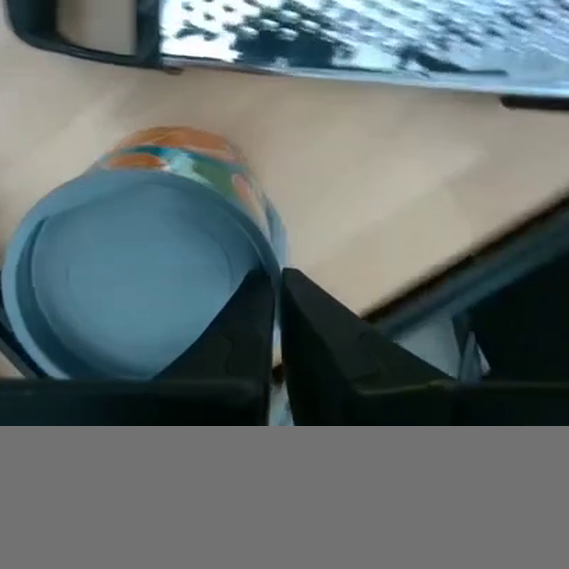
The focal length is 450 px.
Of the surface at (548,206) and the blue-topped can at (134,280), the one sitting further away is the surface at (548,206).
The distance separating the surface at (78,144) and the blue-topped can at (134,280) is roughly 0.138 m.
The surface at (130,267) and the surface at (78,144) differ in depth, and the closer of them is the surface at (130,267).
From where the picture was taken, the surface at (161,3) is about 0.160 m away.
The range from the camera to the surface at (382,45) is 0.172 m.
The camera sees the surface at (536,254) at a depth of 0.285 m.
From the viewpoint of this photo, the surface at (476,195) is 0.272 m away.
